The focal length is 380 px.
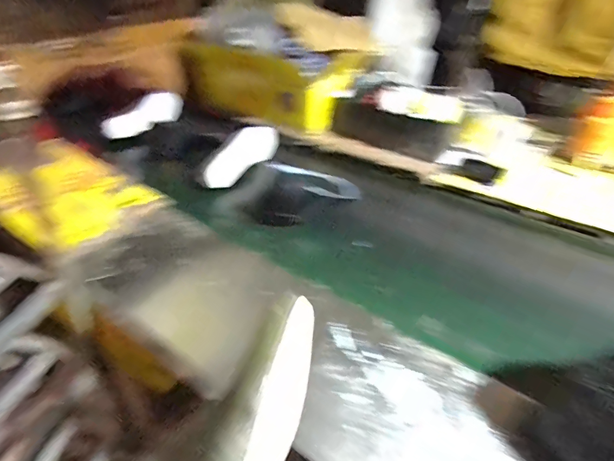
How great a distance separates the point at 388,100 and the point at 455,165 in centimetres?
21.7

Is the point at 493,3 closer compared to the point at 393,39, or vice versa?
the point at 393,39

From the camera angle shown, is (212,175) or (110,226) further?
(212,175)

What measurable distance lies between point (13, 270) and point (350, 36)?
3.094 feet

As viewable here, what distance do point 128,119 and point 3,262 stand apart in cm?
56.4

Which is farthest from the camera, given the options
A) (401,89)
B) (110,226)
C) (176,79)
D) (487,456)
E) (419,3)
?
(419,3)

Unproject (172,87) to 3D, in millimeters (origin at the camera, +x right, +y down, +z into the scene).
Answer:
(-475, -505, 1317)

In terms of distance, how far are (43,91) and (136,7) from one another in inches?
12.96

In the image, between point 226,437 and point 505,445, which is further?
point 505,445

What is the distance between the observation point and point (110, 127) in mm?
990

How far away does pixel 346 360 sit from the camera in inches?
19.84

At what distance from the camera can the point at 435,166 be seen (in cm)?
92.5

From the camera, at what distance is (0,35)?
721mm

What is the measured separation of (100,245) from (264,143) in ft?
1.556

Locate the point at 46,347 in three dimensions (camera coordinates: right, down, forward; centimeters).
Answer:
(-48.6, 21.8, 67.8)

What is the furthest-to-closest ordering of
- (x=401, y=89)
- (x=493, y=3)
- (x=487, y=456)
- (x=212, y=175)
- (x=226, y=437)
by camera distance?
(x=493, y=3)
(x=401, y=89)
(x=212, y=175)
(x=487, y=456)
(x=226, y=437)

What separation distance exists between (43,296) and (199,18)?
3.426 feet

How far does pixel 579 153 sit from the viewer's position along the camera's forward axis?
0.923 meters

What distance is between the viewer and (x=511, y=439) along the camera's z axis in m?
0.437

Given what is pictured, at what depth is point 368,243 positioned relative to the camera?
2.604 feet

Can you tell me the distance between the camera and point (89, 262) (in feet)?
1.923

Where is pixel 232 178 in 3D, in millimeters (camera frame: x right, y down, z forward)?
(-172, -120, 870)

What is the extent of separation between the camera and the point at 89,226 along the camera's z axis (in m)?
0.658
